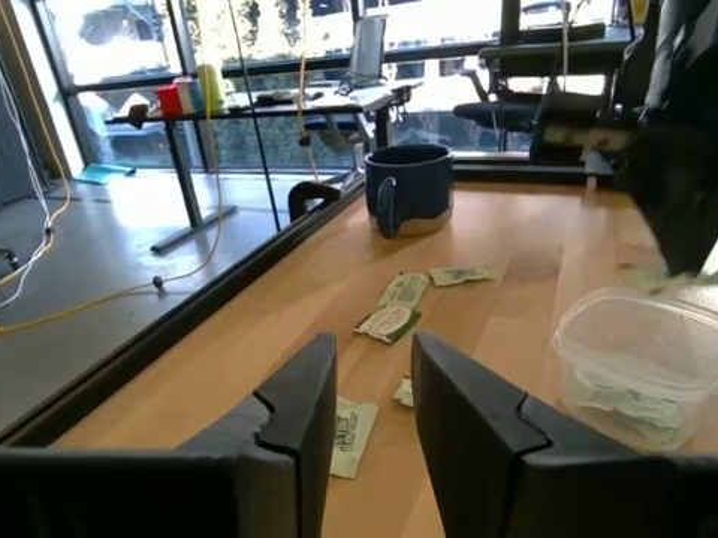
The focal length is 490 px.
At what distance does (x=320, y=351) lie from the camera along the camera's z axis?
97mm

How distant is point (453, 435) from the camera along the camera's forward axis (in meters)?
0.082

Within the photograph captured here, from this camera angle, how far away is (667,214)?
0.279 m

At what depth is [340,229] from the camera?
62.3 cm

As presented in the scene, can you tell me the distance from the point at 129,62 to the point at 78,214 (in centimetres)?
134.0

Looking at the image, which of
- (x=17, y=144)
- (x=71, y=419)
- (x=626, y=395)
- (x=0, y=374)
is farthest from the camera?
(x=17, y=144)

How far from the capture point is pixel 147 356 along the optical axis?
0.392 meters

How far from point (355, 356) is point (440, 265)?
17.4 cm

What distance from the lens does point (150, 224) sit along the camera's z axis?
3.407 meters

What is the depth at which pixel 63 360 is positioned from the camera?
6.419 ft

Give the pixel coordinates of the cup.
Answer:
[645,351]

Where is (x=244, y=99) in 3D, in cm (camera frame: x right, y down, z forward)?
(-57.5, -85.0, 239.5)

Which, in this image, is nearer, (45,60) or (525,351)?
(525,351)

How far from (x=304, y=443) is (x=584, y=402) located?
0.936ft

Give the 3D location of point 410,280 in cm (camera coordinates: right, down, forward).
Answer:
(5.0, 1.1, 48.1)

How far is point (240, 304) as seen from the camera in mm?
469

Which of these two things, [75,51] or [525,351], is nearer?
[525,351]

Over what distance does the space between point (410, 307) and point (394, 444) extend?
159 mm
